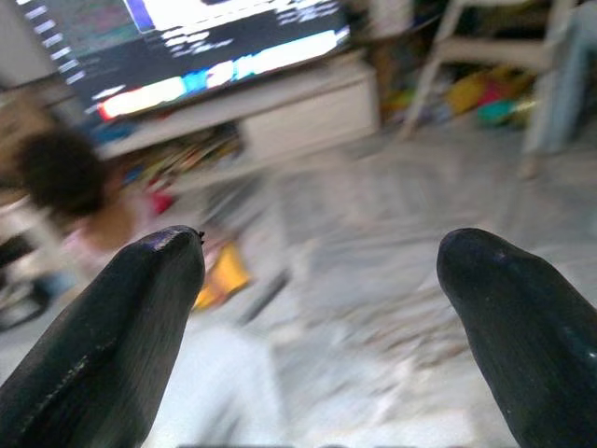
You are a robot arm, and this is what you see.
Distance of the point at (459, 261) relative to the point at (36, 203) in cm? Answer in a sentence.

Taking depth into account, the point at (36, 203) and the point at (459, 261) are 97.7 cm apart.

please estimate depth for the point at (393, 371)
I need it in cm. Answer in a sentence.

The camera sees the point at (393, 371) at a depth of 85.0 cm.

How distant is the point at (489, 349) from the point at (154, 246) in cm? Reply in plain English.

Straight-line distance, the point at (154, 246) to the point at (489, 349): 7.5 cm.

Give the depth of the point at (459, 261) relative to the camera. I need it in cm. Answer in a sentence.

The point at (459, 261) lies at roughly 9.4 cm from the camera.

